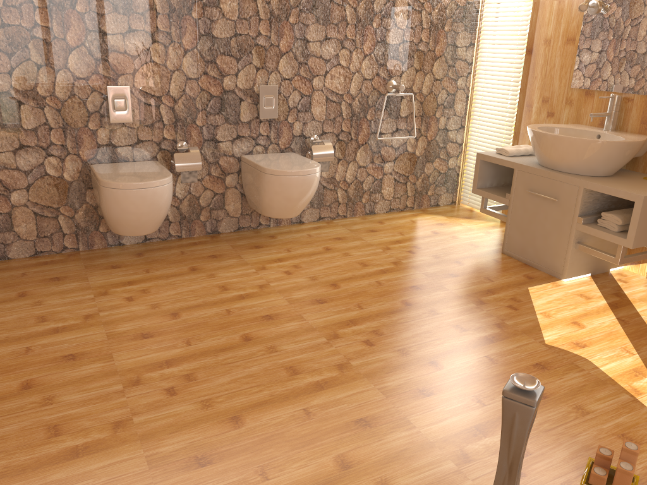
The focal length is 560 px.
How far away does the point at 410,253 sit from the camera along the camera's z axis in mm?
3421

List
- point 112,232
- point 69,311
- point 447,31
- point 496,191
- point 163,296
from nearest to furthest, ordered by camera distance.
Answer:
1. point 69,311
2. point 163,296
3. point 112,232
4. point 496,191
5. point 447,31

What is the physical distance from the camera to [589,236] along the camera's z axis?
3.06 m

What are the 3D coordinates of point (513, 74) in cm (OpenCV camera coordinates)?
(137, -121, 404)

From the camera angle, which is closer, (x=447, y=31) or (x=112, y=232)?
(x=112, y=232)

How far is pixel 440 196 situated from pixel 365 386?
8.49ft

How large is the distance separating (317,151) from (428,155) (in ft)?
3.36

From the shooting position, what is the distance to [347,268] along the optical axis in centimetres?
316

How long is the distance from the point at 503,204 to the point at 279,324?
194 centimetres

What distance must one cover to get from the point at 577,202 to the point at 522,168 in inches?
16.3

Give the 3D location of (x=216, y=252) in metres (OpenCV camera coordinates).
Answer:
(-0.63, 0.06, 3.32)

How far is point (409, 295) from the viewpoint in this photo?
285 cm

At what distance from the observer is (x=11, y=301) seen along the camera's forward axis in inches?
103

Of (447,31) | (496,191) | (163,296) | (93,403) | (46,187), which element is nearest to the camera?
(93,403)

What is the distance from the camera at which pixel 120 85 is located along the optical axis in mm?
3064

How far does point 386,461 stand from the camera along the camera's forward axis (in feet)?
5.60

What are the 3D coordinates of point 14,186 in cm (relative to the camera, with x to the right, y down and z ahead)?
(-164, -30, 298)

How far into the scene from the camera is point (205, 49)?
321 cm

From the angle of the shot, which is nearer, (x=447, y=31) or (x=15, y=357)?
(x=15, y=357)

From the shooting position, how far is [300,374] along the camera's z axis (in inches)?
84.2

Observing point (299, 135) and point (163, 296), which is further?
point (299, 135)

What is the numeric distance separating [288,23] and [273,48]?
177 mm

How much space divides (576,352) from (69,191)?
8.84 feet
